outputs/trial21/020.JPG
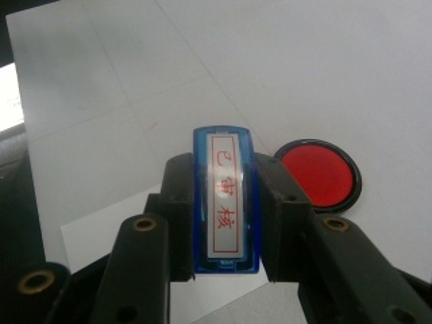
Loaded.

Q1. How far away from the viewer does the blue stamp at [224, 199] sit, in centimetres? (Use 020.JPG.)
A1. 9.0

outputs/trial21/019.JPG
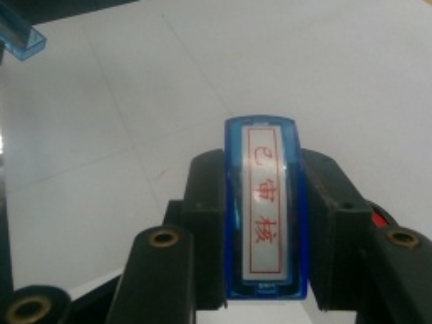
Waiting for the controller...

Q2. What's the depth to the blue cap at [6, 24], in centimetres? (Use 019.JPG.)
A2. 25.6

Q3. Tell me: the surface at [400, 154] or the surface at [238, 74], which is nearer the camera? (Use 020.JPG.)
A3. surface at [400, 154]

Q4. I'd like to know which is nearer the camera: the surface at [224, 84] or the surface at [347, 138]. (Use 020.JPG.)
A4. surface at [347, 138]

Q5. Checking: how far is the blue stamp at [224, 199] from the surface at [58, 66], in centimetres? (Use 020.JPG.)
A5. 33.1

